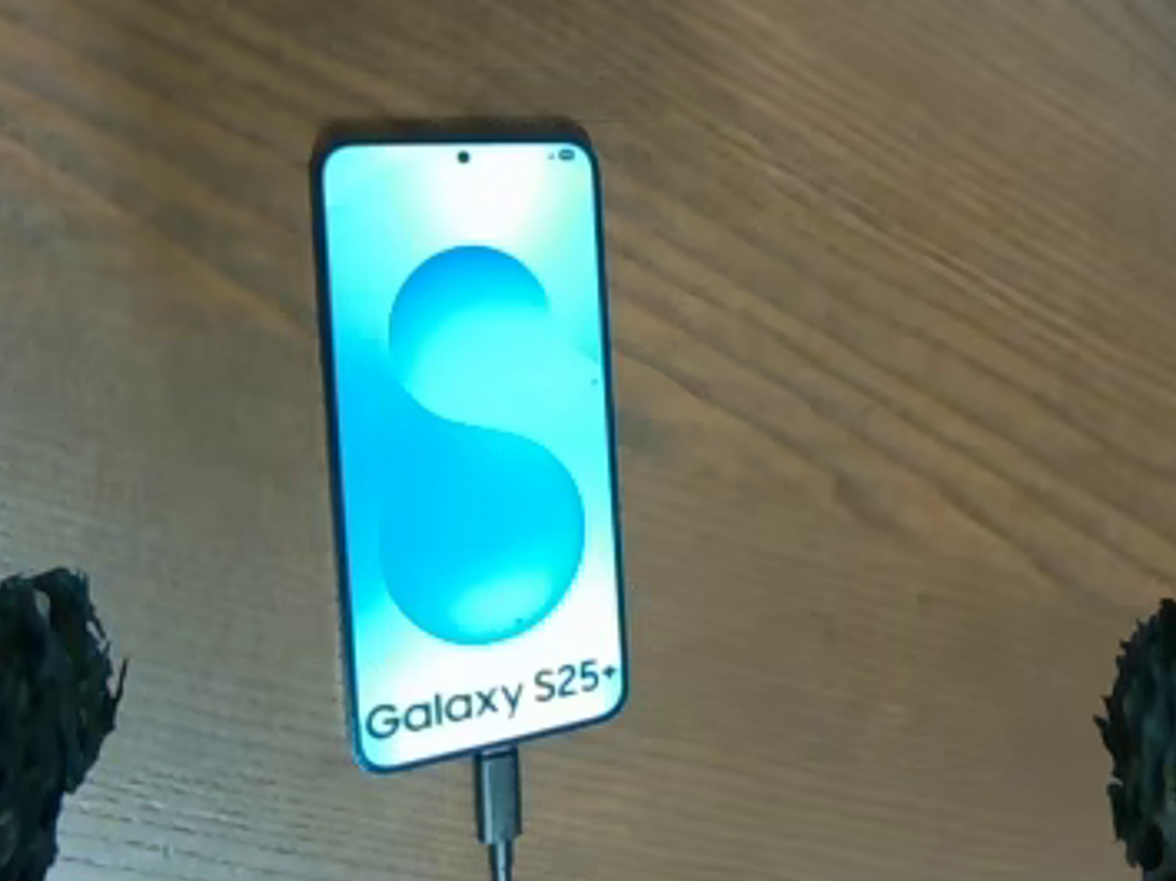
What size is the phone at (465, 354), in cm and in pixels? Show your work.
Physical size ≈ 15.8 cm
Edges: (452, 127), (488, 745)
Apparent size = √((488 - 452)² + (745 - 127)²) = 619 px
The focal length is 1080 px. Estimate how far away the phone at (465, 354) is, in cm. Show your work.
Distance from the camera = focal length × physical size / apparent size = 1080 × 15.8 / 619 = 27.6 cm
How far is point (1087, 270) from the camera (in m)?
0.384
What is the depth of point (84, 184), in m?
0.244
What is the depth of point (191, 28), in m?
0.254
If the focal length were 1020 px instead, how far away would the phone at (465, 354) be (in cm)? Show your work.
Distance from the camera = focal length × physical size / apparent size = 1020 × 15.8 / 619 = 26.0 cm
